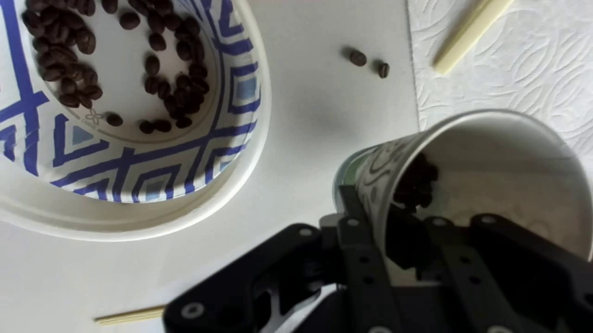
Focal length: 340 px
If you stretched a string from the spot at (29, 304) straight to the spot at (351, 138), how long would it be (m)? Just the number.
0.326

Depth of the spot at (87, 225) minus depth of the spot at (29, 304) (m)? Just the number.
-0.066

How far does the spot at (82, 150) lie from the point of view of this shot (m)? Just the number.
0.211

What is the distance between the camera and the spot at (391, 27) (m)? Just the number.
0.200

